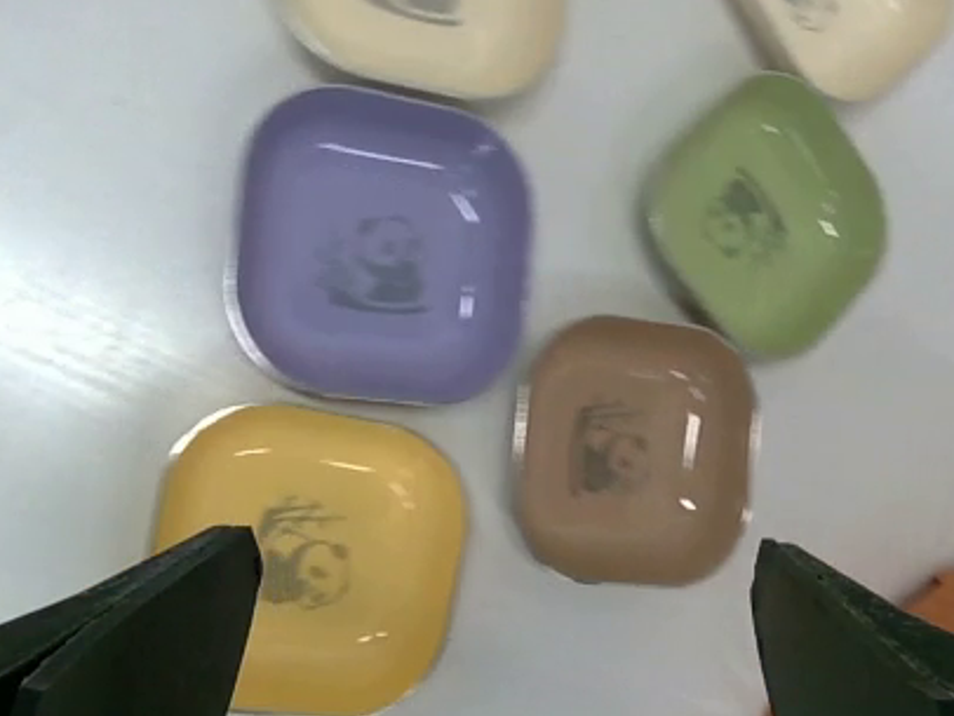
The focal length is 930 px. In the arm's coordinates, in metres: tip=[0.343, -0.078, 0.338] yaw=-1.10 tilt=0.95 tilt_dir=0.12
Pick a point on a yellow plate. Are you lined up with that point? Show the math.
Yellow plate: at (355, 508)
Spot straight below the gripper: (242, 477)
Offset right in the picture ≈ 0.055 m
Offset up in the picture ≈ -0.016 m
Picture right, in the arm's axes = (cos(yaw), sin(yaw)) = (cos(-1.10), sin(-1.10)) = (0.454, -0.891)
Picture up, in the arm's axes = (-sin(yaw), cos(yaw)) = (0.891, 0.454)
Move = offset right × picture right + offset up × picture up = 0.055 × (0.454, -0.891) + (-0.016) × (0.891, 0.454) = (0.011, -0.056) m
Target = tip + move = (0.343, -0.078) + (0.011, -0.056) = (0.354, -0.134) m
Distance to move = √(0.011² + (-0.056)²) = 0.057 m
Lined up (within 0.02 m)? 0.057 ≥ 0.02, so no
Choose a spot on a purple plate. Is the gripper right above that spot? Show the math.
Purple plate: at (381, 268)
Spot straight below the gripper: (242, 477)
Offset right in the picture ≈ 0.067 m
Offset up in the picture ≈ 0.105 m
Picture right, in the arm's axes = (cos(yaw), sin(yaw)) = (cos(-1.10), sin(-1.10)) = (0.454, -0.891)
Picture up, in the arm's axes = (-sin(yaw), cos(yaw)) = (0.891, 0.454)
Move = offset right × picture right + offset up × picture up = 0.067 × (0.454, -0.891) + 0.105 × (0.891, 0.454) = (0.124, -0.012) m
Target = tip + move = (0.343, -0.078) + (0.124, -0.012) = (0.467, -0.090) m
Distance to move = √(0.124² + (-0.012)²) = 0.125 m
Lined up (within 0.02 m)? 0.125 ≥ 0.02, so no
